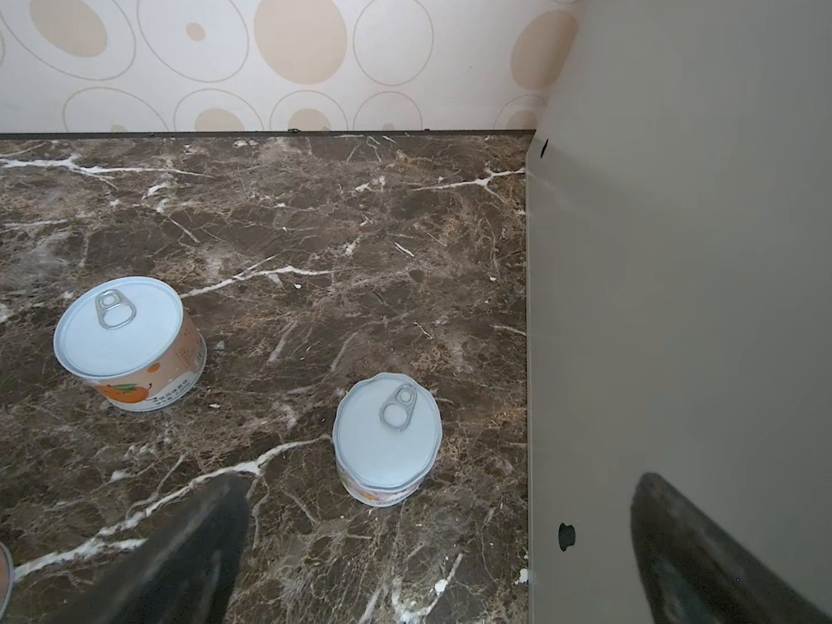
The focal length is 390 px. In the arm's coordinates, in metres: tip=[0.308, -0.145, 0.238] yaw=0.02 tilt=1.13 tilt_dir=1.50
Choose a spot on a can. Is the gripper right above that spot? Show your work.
Can: pixel (127, 341)
Going straight down, the gripper lands at: (372, 567)
Gap right in the picture ≈ -0.181 m
Gap up in the picture ≈ 0.117 m
Picture right, in the arm's axes = (cos(yaw), sin(yaw)) = (cos(0.02), sin(0.02)) = (1.000, 0.020)
Picture up, in the arm's axes = (-sin(yaw), cos(yaw)) = (-0.020, 1.000)
Move = gap right · picture right + gap up · picture up = -0.181 · (1.000, 0.020) + 0.117 · (-0.020, 1.000) = (-0.183, 0.113) m
Goal = tip + move = (0.308, -0.145) + (-0.183, 0.113) = (0.125, -0.032) m
Length of the move = √((-0.183)² + 0.113²) = 0.215 m
Lined up (within 0.02 m)? 0.215 ≥ 0.02, so no
